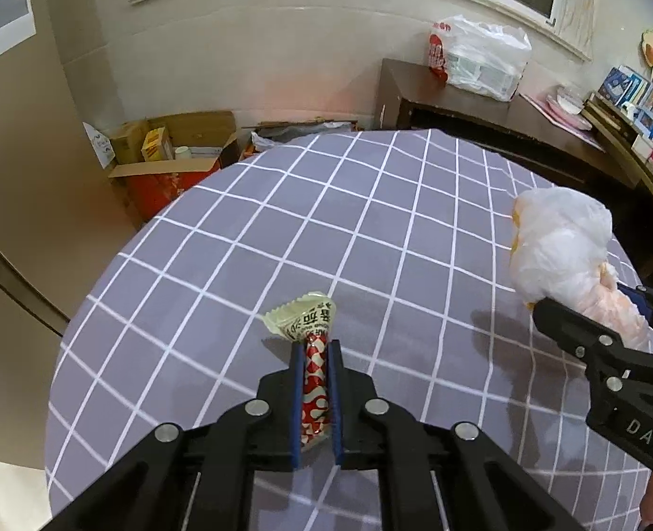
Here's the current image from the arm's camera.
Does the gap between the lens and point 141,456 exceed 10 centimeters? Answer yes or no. No.
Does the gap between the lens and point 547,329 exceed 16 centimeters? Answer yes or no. No.
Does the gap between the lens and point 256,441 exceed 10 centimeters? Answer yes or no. No.
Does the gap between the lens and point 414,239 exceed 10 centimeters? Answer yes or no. Yes.
